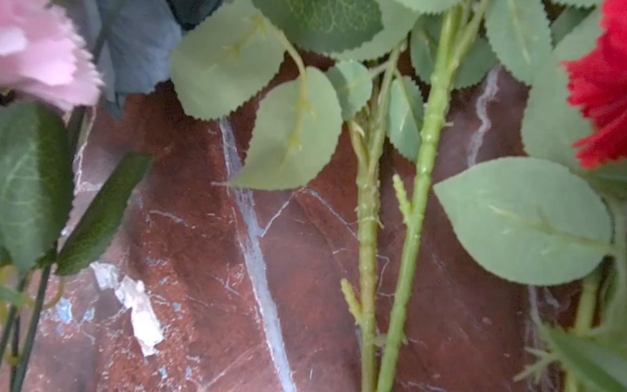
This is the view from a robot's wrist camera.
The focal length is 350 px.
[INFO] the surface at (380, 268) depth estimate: 13 cm
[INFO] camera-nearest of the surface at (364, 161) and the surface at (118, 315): the surface at (364, 161)
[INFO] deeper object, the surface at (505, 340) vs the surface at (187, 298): the surface at (187, 298)
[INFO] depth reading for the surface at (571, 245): 8 cm
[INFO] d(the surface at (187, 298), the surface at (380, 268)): 8 cm
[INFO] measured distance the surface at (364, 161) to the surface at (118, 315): 12 cm
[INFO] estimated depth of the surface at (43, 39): 9 cm
